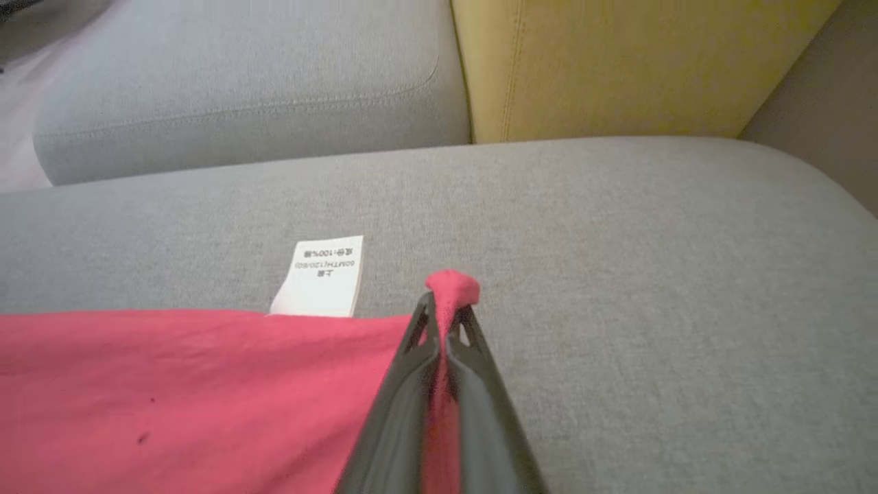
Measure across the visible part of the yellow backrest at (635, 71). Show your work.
Real size: about 31.6 cm
Edge pixels: (465, 71), (786, 71)
Size in pixels = 786 - 465 = 321 px
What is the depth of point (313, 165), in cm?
25.7
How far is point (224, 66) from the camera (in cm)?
37.4
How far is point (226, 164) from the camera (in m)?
0.383
